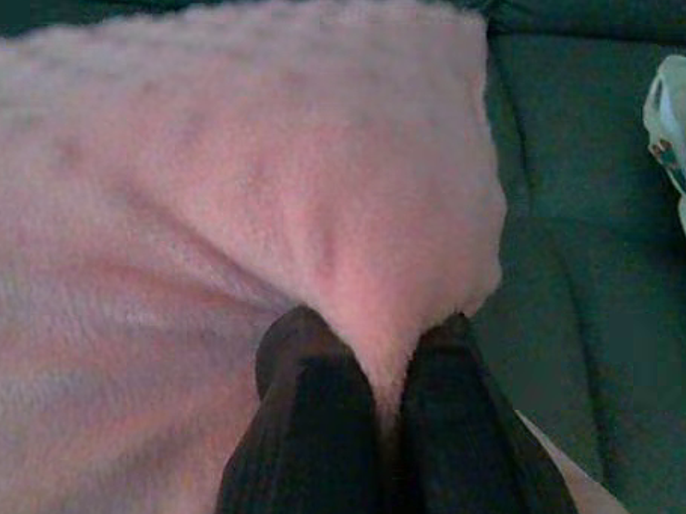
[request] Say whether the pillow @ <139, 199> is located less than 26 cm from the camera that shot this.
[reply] yes
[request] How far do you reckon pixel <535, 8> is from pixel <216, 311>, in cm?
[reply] about 58 cm
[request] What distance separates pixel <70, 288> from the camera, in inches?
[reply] about 4 in
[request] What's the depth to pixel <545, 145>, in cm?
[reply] about 45 cm
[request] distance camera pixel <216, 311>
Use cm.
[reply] about 10 cm
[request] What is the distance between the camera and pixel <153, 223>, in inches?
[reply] about 4 in
